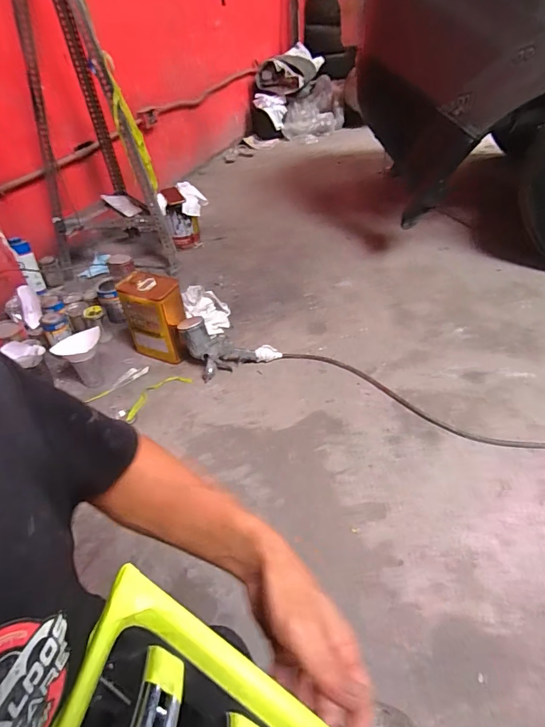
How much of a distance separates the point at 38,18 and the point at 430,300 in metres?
1.65

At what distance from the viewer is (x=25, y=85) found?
4.552 ft

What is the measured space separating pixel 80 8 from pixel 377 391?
1.37 metres

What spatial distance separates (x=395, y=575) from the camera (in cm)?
78.4

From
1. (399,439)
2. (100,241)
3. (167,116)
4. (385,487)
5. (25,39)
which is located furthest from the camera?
(167,116)

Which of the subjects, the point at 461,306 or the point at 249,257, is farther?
the point at 249,257

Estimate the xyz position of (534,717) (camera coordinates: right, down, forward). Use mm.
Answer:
(399, 538, 621)

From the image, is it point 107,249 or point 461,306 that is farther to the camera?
point 107,249

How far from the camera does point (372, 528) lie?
0.85 metres

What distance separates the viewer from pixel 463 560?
0.79 m

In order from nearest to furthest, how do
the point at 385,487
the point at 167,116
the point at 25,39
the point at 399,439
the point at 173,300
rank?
the point at 385,487 → the point at 399,439 → the point at 173,300 → the point at 25,39 → the point at 167,116

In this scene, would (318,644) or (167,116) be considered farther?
(167,116)

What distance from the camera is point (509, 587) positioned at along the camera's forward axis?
0.75m

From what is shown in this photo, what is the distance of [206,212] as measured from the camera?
2089 millimetres

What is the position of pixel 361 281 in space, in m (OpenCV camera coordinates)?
(0.339, -0.313, 1.555)

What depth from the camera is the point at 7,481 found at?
0.20 m

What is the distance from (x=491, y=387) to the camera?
44.33 inches

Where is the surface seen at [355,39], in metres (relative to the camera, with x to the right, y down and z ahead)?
(0.309, -1.208, 1.522)

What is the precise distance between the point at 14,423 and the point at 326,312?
4.225 ft

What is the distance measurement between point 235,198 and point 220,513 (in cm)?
217.6

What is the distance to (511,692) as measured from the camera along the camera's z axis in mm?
645

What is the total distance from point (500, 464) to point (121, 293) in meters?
1.06

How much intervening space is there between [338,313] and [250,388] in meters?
0.46
